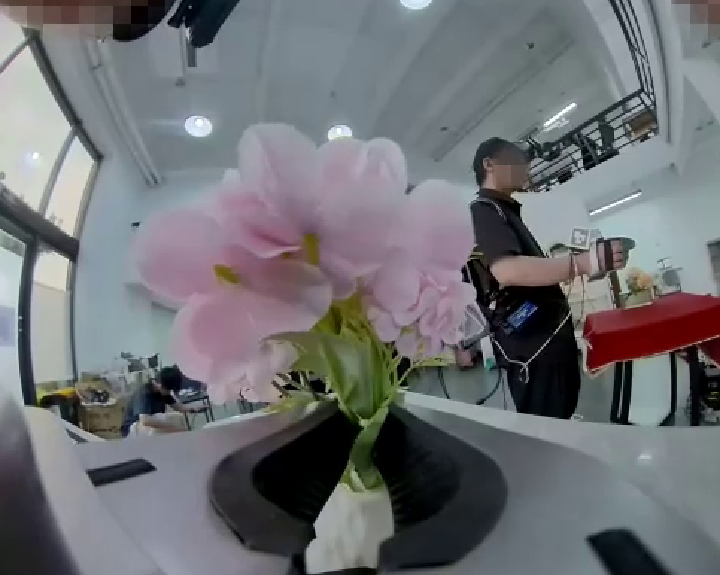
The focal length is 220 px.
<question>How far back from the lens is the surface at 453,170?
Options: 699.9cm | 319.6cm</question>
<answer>699.9cm</answer>
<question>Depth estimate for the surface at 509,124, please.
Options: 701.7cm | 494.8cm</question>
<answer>494.8cm</answer>
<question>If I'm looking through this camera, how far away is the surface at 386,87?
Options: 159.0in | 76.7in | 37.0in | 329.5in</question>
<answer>159.0in</answer>
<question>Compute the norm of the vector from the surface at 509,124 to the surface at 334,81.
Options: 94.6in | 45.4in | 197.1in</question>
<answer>197.1in</answer>
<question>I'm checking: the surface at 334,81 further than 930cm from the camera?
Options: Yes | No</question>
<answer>No</answer>
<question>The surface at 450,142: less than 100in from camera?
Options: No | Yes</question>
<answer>No</answer>
